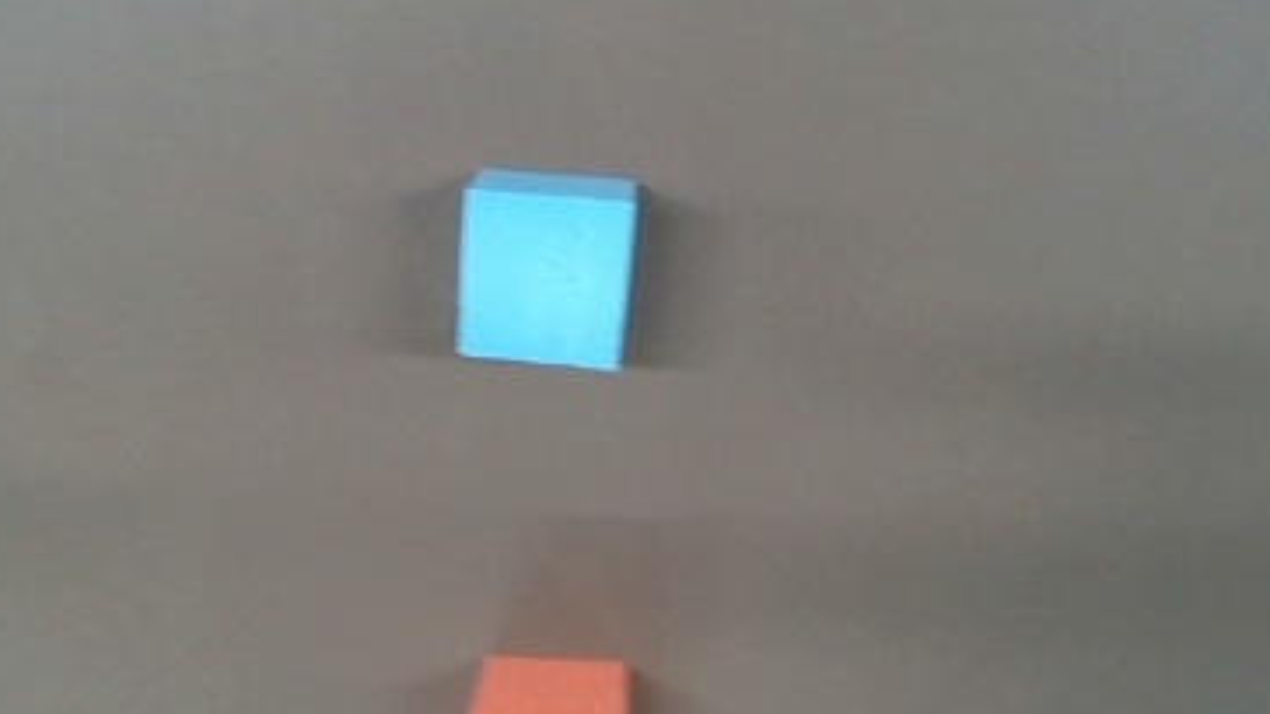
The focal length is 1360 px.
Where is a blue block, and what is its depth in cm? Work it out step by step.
Location: (547, 260)
Edges: (538, 361), (552, 176)
Apparent size = √((552 − 538)² + (361 − 176)²) = 186 px
True size ≈ 6.7 cm
Distance = focal length × true size / apparent size = 1360 × 6.7 / 186 = 49.0 cm
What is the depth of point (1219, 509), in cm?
53.9
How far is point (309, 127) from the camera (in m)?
0.54
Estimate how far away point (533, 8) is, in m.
0.52
